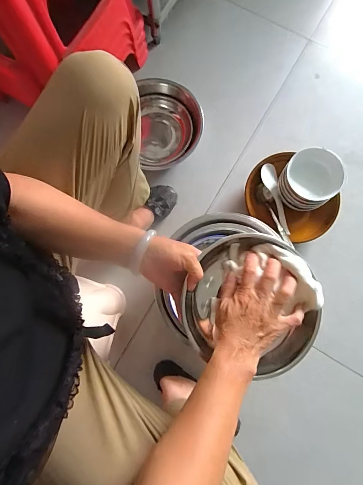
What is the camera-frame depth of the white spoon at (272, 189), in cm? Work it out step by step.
Edges: (269, 163), (288, 240)
Real size parallel to the image plane ≈ 20.9 cm
Apparent size = sqrt((288 - 269)^2 + (240 - 163)^2) = 79 px
Focal length ≈ 290 px
Distance = focal length * real size / apparent size = 290 * 20.9 / 79 = 76.7 cm
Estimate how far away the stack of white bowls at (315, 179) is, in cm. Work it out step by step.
Edges: (278, 179), (344, 179)
Real size parallel to the image plane ≈ 16.6 cm
Apparent size = 344 - 278 = 66 px
Distance = focal length * real size / apparent size = 290 * 16.6 / 66 = 72.9 cm
